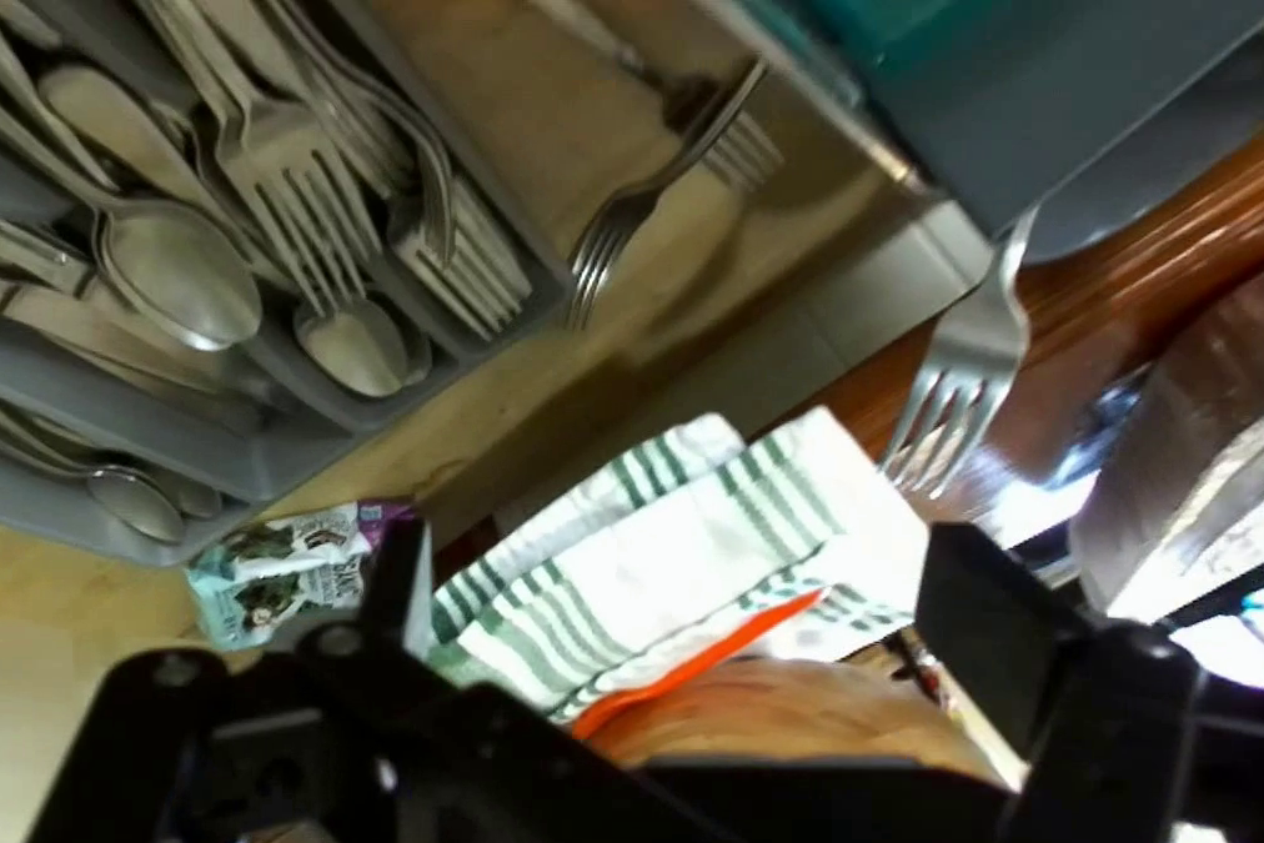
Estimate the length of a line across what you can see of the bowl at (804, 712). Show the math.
Real size ≈ 16.5 cm
Edges: (627, 710), (961, 724)
Apparent size = √((961 - 627)² + (724 - 710)²) = 334 px
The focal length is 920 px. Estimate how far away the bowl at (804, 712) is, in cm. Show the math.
Distance = focal length · real size / apparent size = 920 · 16.5 / 334 = 45.4 cm
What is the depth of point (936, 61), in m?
0.29
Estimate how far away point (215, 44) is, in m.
0.28
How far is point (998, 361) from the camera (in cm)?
29.3
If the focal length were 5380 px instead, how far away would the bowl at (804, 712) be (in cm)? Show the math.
Distance = focal length · real size / apparent size = 5380 · 16.5 / 334 = 265.8 cm
